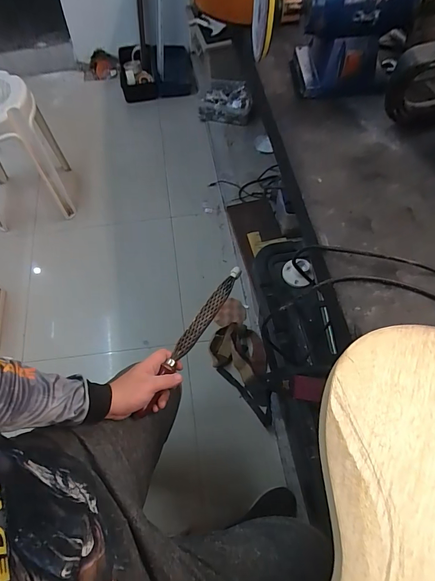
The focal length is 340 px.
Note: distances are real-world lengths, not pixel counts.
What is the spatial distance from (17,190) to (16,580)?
1792 millimetres

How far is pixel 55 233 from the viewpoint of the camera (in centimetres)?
154.0

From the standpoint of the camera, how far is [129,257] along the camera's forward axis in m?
1.53

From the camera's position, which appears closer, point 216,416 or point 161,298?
point 216,416

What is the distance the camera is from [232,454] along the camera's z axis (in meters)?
1.04

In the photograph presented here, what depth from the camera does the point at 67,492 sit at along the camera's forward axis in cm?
33.2

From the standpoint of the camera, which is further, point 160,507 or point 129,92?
point 129,92

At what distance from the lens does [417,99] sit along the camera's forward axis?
0.63m

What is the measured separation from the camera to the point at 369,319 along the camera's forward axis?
44.3 centimetres

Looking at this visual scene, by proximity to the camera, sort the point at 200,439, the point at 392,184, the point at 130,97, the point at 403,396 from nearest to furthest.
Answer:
the point at 403,396 < the point at 392,184 < the point at 200,439 < the point at 130,97

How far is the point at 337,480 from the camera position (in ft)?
1.03

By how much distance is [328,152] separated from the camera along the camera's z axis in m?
0.60

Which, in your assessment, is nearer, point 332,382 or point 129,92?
point 332,382

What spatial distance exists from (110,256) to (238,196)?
2.046ft

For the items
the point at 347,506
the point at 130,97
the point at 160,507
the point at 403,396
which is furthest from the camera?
the point at 130,97

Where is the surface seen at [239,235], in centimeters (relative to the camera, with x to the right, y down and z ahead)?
(7.7, -20.4, 149.6)

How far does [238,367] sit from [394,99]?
817 mm

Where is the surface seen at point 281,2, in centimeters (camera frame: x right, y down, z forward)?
(9.1, -43.3, 63.0)

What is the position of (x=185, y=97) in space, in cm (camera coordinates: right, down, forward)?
(-19.9, -101.4, 207.2)

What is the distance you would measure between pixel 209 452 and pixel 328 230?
0.83 meters

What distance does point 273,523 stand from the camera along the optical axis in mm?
493

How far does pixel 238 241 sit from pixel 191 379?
0.62 meters

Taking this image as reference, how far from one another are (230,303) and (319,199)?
0.80m
